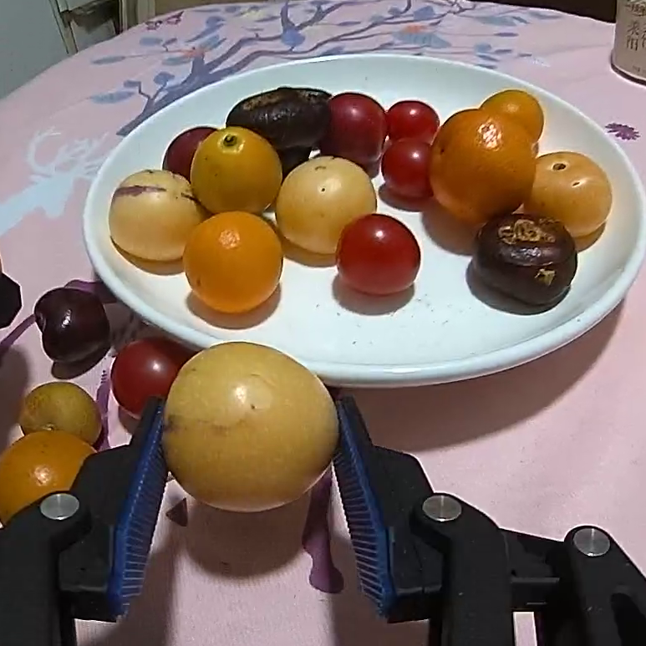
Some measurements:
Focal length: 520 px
If this photo were mirrored left-to-right, would the large orange at x=480, y=154 then appear to the left of the red tomato at x=377, y=248? -> yes
If the arm carries something sideways from the red tomato at x=377, y=248 to the large orange at x=480, y=154, which direction does it move across the picture, right or left? -> right
Suppose the image is mirrored so that its top and bottom trade places. Is the white plate at x=442, y=335 then on the left or right side? -> right
